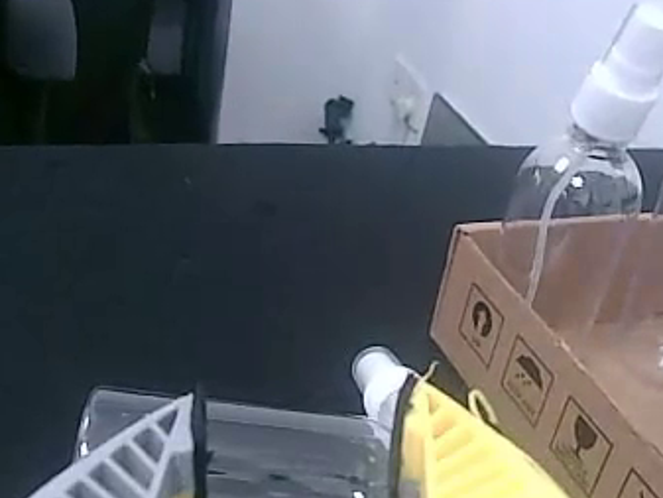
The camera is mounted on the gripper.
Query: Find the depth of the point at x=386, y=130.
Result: 165.9 centimeters
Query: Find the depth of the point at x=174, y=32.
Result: 165.0 centimeters
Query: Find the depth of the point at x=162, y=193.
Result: 42.6 centimeters
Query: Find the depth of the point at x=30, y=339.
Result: 32.4 centimeters
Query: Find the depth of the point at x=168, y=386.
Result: 31.5 centimeters
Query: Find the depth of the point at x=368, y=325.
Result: 36.5 centimeters
